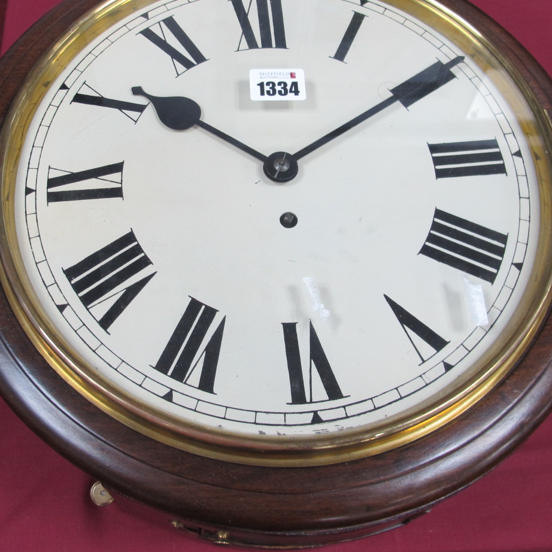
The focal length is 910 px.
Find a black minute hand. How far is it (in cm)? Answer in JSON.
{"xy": [396, 95], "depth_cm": 55.1}
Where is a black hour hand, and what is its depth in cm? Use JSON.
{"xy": [188, 118], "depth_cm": 53.7}
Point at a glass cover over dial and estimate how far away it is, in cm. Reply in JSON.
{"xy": [278, 213], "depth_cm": 51.4}
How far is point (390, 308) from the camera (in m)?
0.49
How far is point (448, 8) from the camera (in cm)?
56.7
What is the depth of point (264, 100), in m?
0.55
